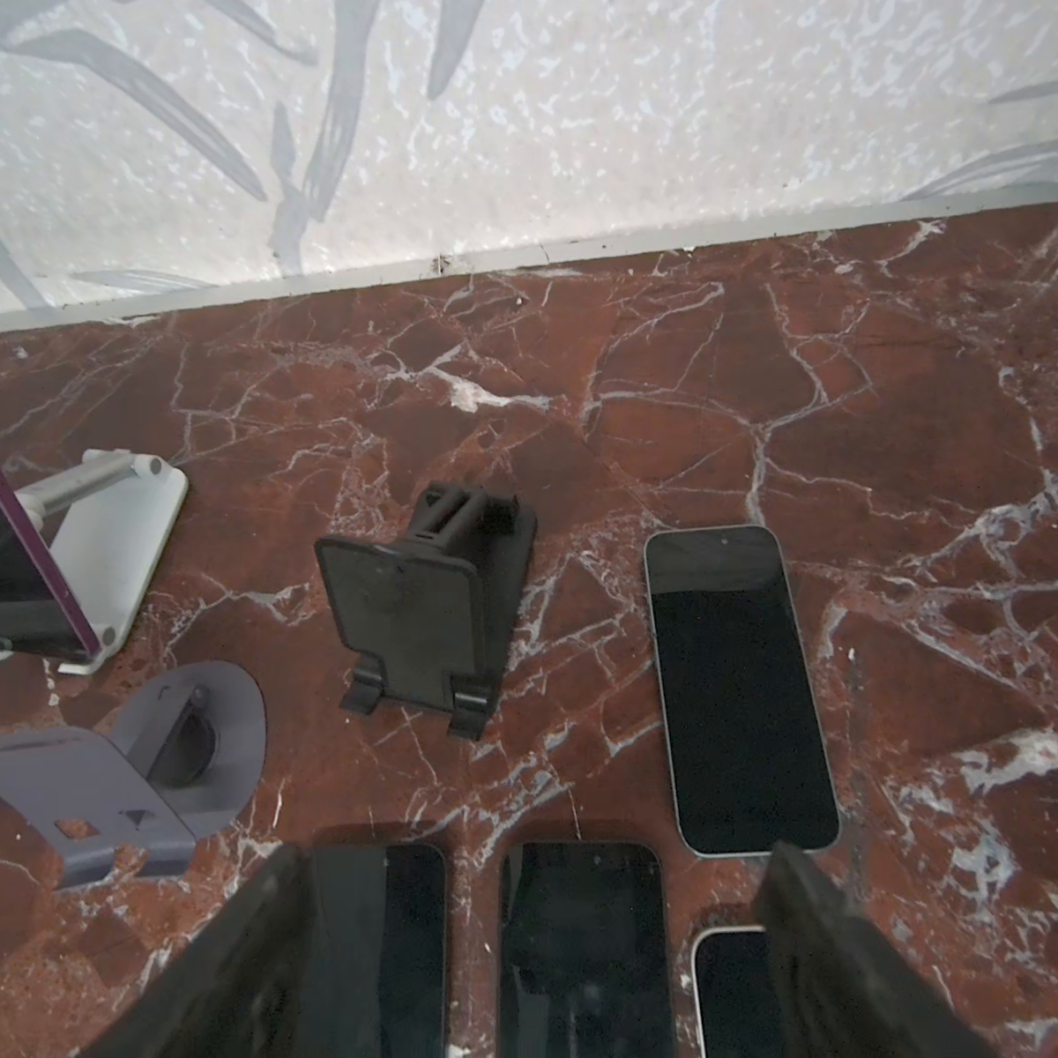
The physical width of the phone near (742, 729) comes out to 2.8 inches.
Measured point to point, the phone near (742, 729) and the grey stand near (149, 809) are 10.2 inches apart.
